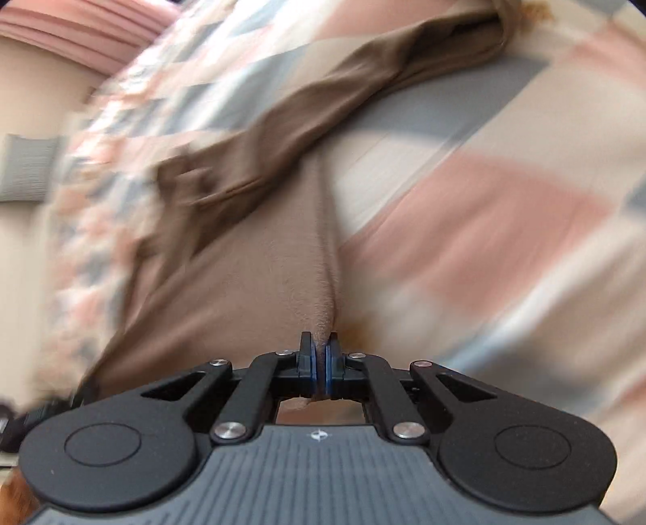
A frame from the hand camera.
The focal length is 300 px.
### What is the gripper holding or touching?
Its fingertips are at the edge of a piece of brown fabric.

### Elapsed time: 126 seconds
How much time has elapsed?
126 seconds have elapsed.

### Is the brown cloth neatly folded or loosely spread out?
Loosely spread out

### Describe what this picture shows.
A black and grey gripper is at a piece of brown fabric lying on a bed with a checked cover in pink, blue-grey and cream.

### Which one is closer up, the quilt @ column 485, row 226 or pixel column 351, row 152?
the quilt @ column 485, row 226

